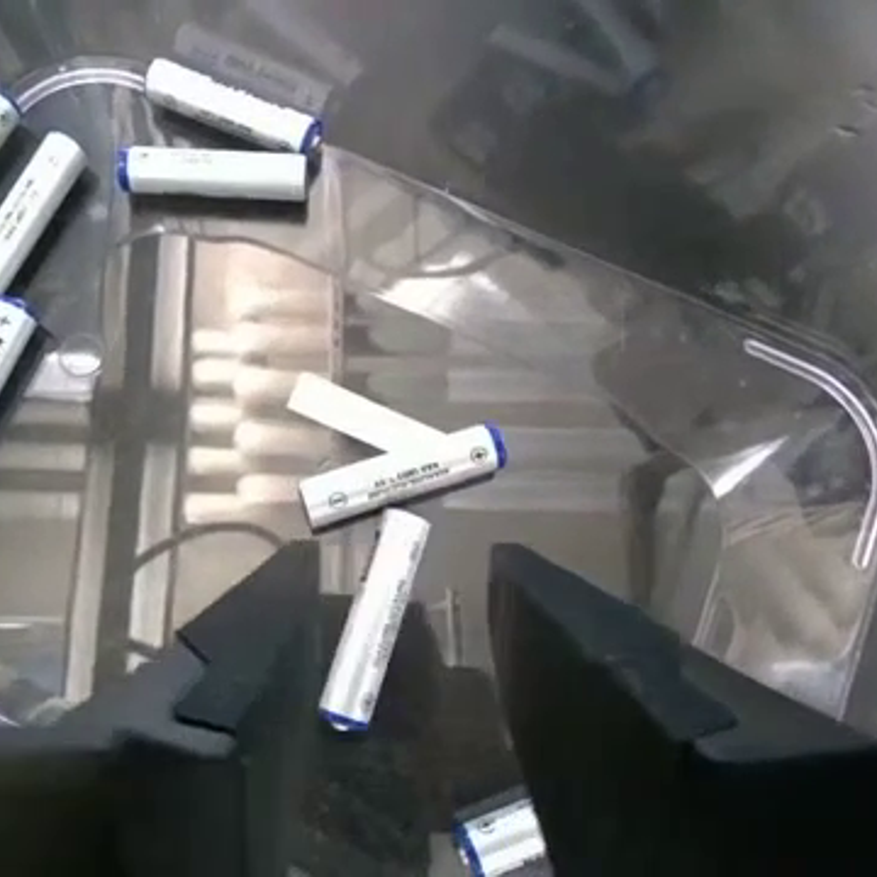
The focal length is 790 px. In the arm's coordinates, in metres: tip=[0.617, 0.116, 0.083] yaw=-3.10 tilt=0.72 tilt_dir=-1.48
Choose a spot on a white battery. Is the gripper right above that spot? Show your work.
White battery: pixel (373, 619)
Spot straight below the gripper: (398, 636)
Gap right in the picture ≈ -0.005 m
Gap up in the picture ≈ 0.003 m
Picture right, in the arm's axes = (cos(yaw), sin(yaw)) = (cos(-3.10), sin(-3.10)) = (-0.999, -0.042)
Picture up, in the arm's axes = (-sin(yaw), cos(yaw)) = (0.042, -0.999)
Move = gap right × picture right + gap up × picture up = -0.005 × (-0.999, -0.042) + 0.003 × (0.042, -0.999) = (0.005, -0.003) m
Target = tip + move = (0.617, 0.116) + (0.005, -0.003) = (0.622, 0.113) m
Length of the move = √(0.005² + (-0.003)²) = 0.006 m
Lined up (within 0.02 m)? 0.006 < 0.02, so yes
